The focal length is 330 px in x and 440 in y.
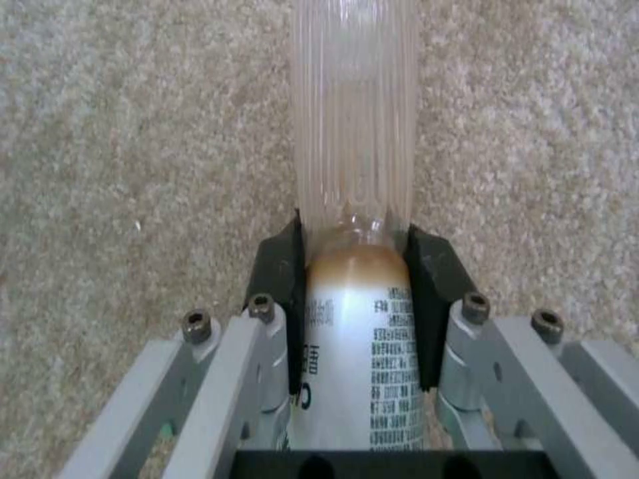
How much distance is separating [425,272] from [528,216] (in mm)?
70

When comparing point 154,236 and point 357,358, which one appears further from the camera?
point 154,236

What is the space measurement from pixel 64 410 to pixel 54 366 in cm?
1.5

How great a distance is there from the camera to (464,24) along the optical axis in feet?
0.518

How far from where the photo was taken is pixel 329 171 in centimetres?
11.2

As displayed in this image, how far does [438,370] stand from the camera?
96 millimetres

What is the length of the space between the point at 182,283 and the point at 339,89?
8.9 cm

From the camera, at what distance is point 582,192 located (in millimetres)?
138

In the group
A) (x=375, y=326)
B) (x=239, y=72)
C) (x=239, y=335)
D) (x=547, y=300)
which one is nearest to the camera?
(x=239, y=335)

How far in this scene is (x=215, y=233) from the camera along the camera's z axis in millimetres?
143

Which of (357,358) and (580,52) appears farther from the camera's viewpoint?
(580,52)

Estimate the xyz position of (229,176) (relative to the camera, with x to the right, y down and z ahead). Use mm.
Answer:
(-42, -21, 148)

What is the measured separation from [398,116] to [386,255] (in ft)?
0.119

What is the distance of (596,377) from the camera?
0.227 feet

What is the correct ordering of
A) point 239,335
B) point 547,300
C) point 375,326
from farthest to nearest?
point 547,300 > point 375,326 > point 239,335

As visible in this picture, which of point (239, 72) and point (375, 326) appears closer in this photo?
point (375, 326)

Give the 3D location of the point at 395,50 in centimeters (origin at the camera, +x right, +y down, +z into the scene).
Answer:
(2.5, -4.8, 10.9)

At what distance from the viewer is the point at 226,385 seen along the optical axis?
62 mm

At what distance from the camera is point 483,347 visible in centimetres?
7.8

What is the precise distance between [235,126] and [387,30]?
78 mm

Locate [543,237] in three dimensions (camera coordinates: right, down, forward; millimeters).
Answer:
(93, 0, 135)

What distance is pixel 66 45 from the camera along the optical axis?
168 mm

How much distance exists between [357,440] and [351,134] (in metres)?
0.071
